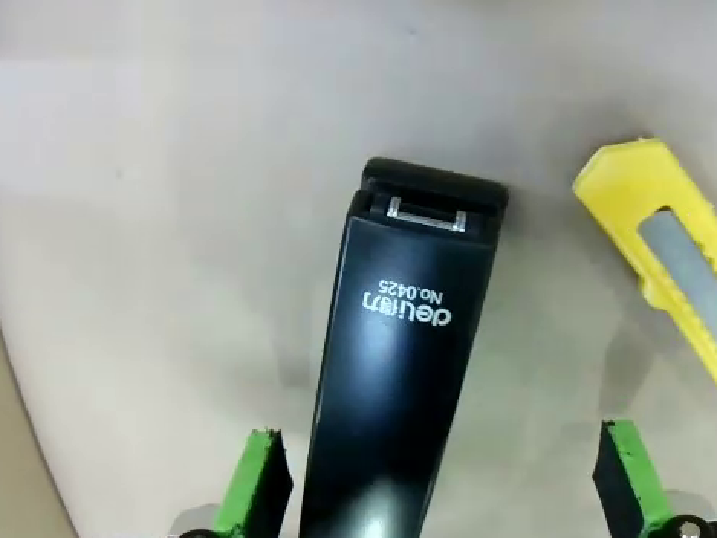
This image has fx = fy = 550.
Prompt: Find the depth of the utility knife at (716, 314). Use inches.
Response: Around 5 in.

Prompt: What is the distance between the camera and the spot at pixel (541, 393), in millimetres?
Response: Around 143 mm.

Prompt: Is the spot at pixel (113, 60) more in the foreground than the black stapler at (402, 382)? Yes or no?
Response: No.

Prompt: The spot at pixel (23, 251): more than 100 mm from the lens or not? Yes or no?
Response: Yes.

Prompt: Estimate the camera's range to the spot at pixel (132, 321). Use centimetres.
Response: Around 16 cm.

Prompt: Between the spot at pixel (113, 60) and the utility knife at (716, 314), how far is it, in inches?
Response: Around 6 in.

